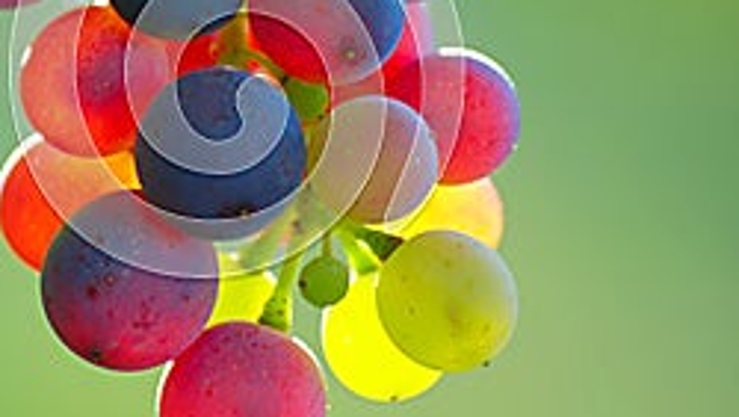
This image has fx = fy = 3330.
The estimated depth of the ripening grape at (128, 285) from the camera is 251 millimeters.
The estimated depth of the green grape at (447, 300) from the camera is 257 millimeters.
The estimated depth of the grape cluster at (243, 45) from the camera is 260 millimeters.
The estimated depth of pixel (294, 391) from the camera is 256 millimeters.
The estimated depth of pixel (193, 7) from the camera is 251 millimeters.
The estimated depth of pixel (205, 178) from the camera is 247 millimeters.
